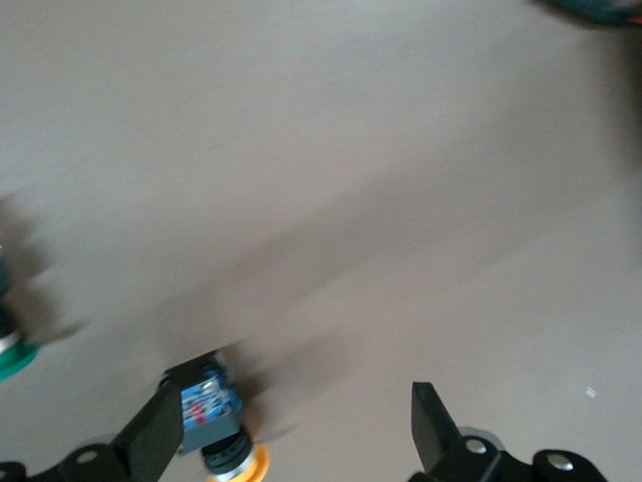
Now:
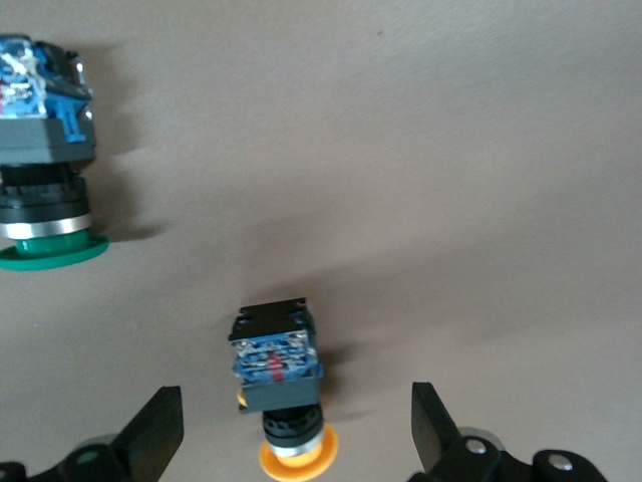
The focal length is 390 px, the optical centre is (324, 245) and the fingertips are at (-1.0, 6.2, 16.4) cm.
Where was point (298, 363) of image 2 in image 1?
[214, 404]
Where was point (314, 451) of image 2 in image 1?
[249, 469]
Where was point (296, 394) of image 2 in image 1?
[220, 429]
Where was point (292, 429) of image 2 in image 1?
[224, 457]
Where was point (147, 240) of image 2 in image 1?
[72, 337]
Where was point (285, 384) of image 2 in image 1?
[208, 424]
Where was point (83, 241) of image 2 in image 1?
[16, 354]
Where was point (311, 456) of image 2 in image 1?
[247, 473]
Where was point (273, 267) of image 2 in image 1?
[182, 333]
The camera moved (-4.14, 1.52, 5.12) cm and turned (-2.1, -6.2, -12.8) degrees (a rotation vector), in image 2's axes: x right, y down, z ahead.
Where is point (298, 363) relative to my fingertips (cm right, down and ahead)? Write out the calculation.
In image 1: (214, 404)
Lens distortion: small
With the camera's turn undone = (214, 404) rotated by (2.1, 6.2, 12.8) degrees = (230, 361)
Disparity in x = 230 - 298 = -68 px
Pixels from centre = 230 - 324 = -94 px
Depth = (focal length × move right - pixels from centre × move ahead) / disparity = (390 × (-4.14) - (-94) × 5.12) / (-68) = (-1614.6 - (-481.28)) / (-68) = -1133.32 / (-68) = 16.7 cm
Right of the camera = (x - centre x) × depth / focal length = (298 - 324) × 16.7 / 390 = -1.1 cm
Down from the camera = (y - centre y) × depth / focal length = (363 - 245) × 16.7 / 390 = 5.1 cm
Offset = (right, down, depth) - fingertips = (-1.1, 5.1, 16.7) - (-1.0, 6.2, 16.4) = (-0.1, -1.1, 0.3) cm
If I closed now, would that point be between the fingertips? maybe
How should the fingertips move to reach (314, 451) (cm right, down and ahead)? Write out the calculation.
In image 1: (249, 469)
Lens distortion: small
With the camera's turn undone = (249, 469) rotated by (2.1, 6.2, 12.8) degrees = (249, 430)
Disparity in x = 249 - 314 = -65 px
Pixels from centre = 249 - 324 = -75 px
Depth = (focal length × move right - pixels from centre × move ahead) / disparity = (390 × (-4.14) - (-75) × 5.12) / (-65) = (-1614.6 - (-384)) / (-65) = -1230.6 / (-65) = 18.9 cm
Right of the camera = (x - centre x) × depth / focal length = (314 - 324) × 18.9 / 390 = -0.5 cm
Down from the camera = (y - centre y) × depth / focal length = (451 - 245) × 18.9 / 390 = 10.0 cm
Offset = (right, down, depth) - fingertips = (-0.5, 10.0, 18.9) - (-1.0, 6.2, 16.4) = (0.5, 3.8, 2.5) cm
If I closed now, would that point be between the fingertips? no
